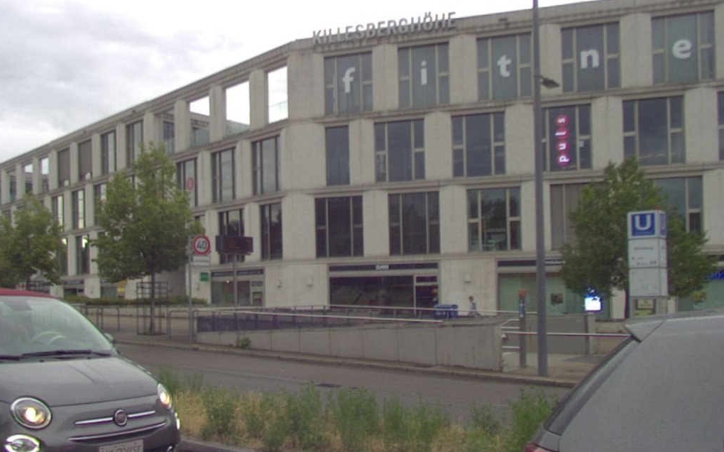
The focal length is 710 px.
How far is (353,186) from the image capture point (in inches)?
1583

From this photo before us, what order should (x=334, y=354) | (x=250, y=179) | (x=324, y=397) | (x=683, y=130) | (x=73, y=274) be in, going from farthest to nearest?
(x=73, y=274) → (x=250, y=179) → (x=683, y=130) → (x=334, y=354) → (x=324, y=397)

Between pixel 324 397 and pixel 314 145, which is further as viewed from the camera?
pixel 314 145

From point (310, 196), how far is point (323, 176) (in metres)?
1.31

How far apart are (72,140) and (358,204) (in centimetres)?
3235

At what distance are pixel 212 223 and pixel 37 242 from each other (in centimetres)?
1846

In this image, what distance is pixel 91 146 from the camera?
2292 inches

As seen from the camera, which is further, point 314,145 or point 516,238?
point 516,238

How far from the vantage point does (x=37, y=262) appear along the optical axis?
90.2 ft

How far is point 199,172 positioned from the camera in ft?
154

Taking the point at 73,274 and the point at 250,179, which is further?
the point at 73,274

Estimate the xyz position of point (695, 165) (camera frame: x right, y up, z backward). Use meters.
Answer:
(16.08, 2.77, -37.22)

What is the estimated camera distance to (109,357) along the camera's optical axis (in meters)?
5.15

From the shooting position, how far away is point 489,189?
39.1 meters

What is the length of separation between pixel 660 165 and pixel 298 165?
61.3ft

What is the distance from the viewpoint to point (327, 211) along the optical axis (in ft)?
134

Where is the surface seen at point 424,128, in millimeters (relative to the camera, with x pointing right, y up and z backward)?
(3288, 5136, -39908)

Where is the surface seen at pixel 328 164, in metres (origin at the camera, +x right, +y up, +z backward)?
(-1.96, 3.33, -40.38)

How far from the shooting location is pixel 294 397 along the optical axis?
11415 millimetres

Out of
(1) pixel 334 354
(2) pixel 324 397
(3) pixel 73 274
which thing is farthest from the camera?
(3) pixel 73 274

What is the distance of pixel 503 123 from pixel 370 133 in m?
7.02

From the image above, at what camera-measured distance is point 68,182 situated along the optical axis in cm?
6117

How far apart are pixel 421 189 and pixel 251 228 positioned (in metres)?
10.7
